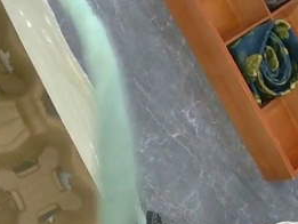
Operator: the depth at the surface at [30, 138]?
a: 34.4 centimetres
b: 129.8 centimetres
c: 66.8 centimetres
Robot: a
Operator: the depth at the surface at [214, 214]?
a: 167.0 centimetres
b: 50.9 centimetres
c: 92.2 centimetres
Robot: b
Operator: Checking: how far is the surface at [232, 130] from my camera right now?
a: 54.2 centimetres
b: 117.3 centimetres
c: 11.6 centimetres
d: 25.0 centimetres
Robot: a
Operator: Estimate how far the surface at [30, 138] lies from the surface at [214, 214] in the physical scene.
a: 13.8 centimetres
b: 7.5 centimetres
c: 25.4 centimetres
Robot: c
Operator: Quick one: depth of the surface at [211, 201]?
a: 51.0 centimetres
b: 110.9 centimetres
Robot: a
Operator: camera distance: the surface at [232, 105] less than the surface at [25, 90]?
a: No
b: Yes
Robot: a
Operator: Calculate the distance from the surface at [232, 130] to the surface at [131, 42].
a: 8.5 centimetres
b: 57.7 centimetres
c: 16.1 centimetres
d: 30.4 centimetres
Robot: c
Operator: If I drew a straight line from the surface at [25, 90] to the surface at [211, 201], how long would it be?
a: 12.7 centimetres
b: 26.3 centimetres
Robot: b
